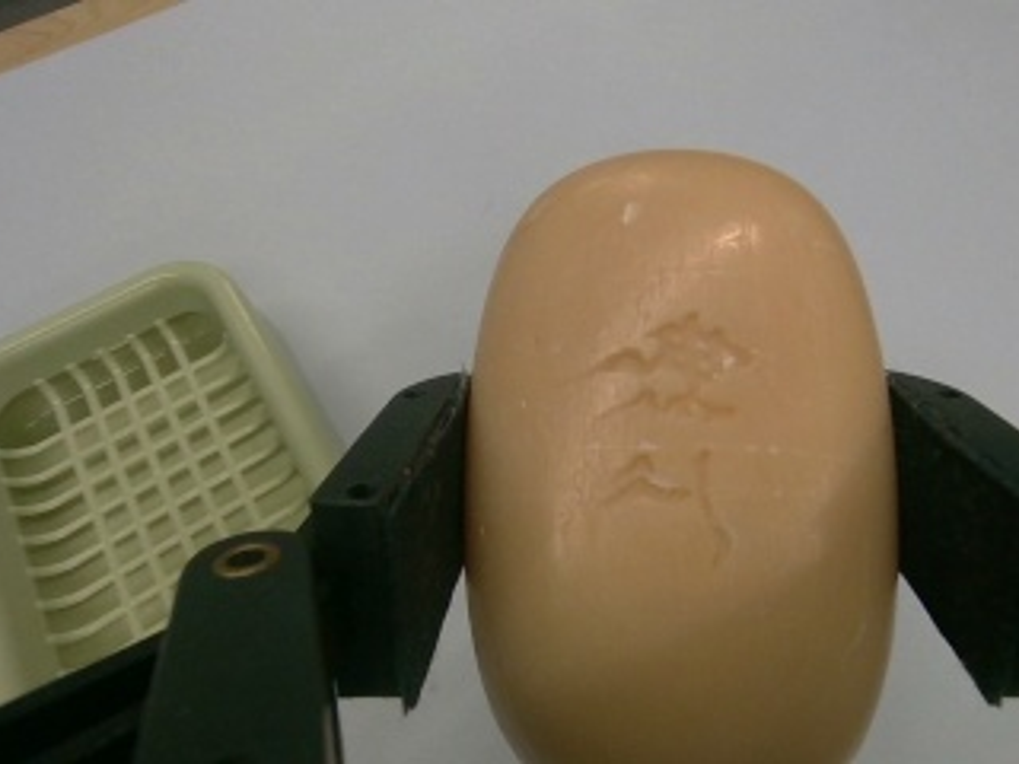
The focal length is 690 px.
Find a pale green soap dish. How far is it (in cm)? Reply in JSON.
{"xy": [128, 434], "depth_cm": 19.1}
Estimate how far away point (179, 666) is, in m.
0.05
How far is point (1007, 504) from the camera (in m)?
0.07
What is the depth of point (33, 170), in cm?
26.8
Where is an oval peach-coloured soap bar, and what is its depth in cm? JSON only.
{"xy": [679, 453], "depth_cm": 7.7}
